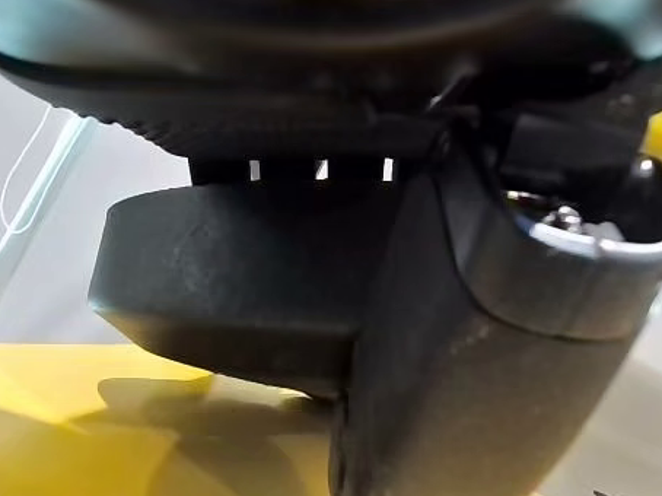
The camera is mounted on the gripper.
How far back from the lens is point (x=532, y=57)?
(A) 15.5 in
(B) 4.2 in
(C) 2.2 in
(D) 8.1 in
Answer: (C) 2.2 in
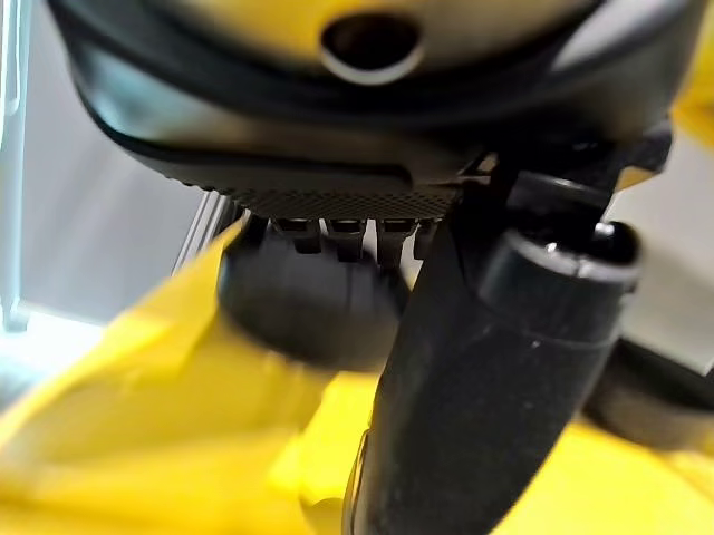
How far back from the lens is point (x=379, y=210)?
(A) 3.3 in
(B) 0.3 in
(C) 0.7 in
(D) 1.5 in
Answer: (A) 3.3 in
